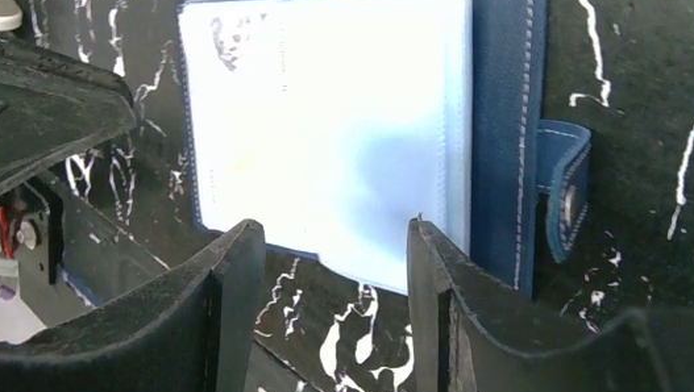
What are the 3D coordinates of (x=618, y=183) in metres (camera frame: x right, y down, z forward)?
(0.074, -0.003, 0.153)

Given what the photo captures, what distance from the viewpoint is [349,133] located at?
0.616ft

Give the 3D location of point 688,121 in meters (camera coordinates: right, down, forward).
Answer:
(0.086, -0.019, 0.139)

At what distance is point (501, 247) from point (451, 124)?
41 millimetres

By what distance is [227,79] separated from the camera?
0.724 ft

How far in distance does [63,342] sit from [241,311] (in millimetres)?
53

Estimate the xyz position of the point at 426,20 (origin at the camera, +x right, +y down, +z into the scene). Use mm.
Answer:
(23, -51, 161)

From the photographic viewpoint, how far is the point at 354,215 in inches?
7.67

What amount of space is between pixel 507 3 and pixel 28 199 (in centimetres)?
34.6

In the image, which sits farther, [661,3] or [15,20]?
[15,20]

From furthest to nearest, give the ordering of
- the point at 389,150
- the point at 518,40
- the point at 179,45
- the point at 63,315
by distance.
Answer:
the point at 63,315 → the point at 179,45 → the point at 389,150 → the point at 518,40

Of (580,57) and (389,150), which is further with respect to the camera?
(389,150)

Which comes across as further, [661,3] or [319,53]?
[319,53]

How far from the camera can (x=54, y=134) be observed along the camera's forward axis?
0.176 meters

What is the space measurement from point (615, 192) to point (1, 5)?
0.346 meters

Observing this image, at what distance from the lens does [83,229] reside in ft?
1.176

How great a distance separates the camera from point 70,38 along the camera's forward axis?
0.311 metres

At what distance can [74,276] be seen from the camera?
15.05 inches

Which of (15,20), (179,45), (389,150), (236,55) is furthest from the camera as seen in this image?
(15,20)

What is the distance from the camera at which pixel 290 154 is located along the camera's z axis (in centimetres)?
20.9

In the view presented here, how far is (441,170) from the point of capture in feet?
0.556

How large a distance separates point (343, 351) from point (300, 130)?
94 millimetres
